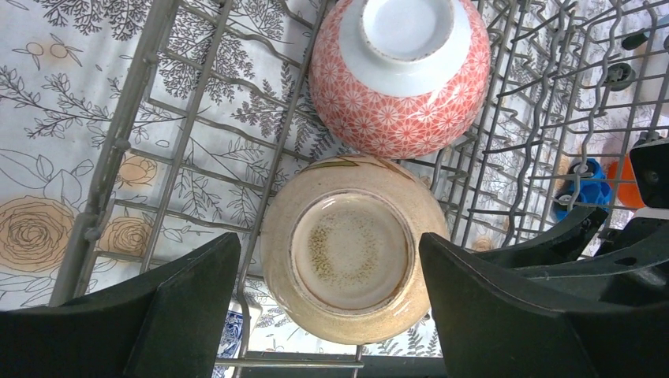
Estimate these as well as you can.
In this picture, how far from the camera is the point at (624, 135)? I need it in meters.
0.494m
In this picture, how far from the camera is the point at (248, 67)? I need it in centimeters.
21.4cm
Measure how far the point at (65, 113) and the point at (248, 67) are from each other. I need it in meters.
0.101m
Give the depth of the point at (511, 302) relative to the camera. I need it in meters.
0.073m
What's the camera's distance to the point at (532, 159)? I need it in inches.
14.9in
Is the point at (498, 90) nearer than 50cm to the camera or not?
Yes
